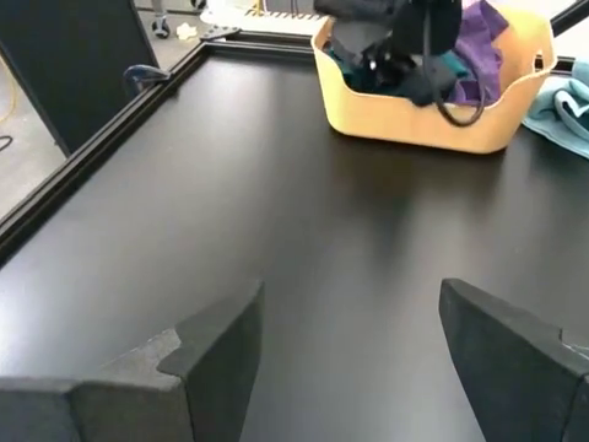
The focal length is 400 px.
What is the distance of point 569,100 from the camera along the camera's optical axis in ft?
1.57

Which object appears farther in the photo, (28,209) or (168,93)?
(168,93)

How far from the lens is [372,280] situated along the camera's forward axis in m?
0.39

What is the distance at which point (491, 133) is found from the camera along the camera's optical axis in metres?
0.47

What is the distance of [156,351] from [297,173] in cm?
44.5

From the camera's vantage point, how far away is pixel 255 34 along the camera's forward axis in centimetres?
76.8

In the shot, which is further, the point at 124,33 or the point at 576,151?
the point at 124,33

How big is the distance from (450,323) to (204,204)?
0.41 metres

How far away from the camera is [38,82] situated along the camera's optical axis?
1601mm

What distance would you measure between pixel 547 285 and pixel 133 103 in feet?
1.99

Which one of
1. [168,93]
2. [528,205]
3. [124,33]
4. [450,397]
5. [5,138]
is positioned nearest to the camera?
[450,397]

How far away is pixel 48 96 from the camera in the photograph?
1645 millimetres

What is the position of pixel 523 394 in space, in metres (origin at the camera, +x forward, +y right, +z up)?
(0.067, 0.041, -0.031)

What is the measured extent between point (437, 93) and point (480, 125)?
76 mm

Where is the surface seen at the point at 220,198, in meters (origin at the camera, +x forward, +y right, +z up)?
(0.485, -0.089, 0.027)

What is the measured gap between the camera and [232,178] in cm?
50.8

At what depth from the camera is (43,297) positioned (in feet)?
1.35

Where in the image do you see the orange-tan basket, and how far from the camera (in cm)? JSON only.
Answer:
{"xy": [438, 117], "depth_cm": 46.7}
